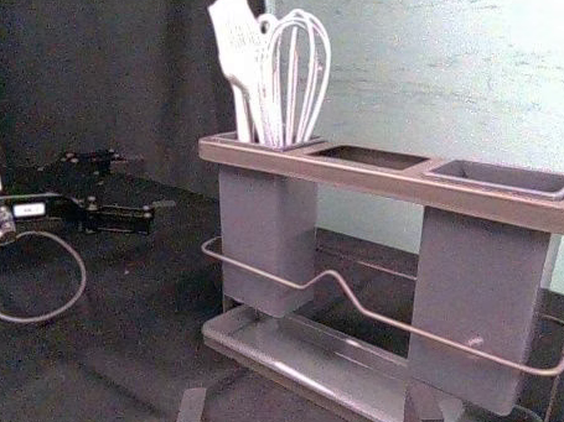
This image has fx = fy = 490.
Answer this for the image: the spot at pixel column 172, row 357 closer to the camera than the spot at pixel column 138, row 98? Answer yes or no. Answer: Yes.
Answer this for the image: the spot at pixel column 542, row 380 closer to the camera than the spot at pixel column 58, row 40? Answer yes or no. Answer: Yes.
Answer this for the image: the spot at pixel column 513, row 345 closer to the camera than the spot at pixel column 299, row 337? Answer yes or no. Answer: Yes.
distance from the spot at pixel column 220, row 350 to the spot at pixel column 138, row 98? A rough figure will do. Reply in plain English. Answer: About 61 cm.
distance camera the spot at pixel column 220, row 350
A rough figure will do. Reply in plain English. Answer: I'd estimate 37 cm.
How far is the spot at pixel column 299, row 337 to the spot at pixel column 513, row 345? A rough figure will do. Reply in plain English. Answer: Approximately 18 cm.
